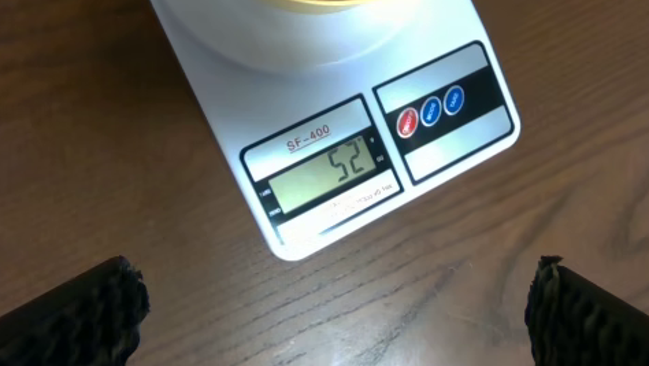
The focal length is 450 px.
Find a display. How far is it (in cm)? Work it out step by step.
Position in the image: (345, 161)
Edges: (276, 197), (368, 151)
Size in pixels = sqrt((368 - 276)^2 + (197 - 151)^2) = 103 px
True size ≈ 5.1 cm
Depth = focal length * true size / size in pixels = 450 * 5.1 / 103 = 22.3 cm
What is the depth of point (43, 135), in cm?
21.6
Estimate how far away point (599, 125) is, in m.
0.278
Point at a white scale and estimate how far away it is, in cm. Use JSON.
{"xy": [355, 99], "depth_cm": 22.6}
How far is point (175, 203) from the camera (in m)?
0.225
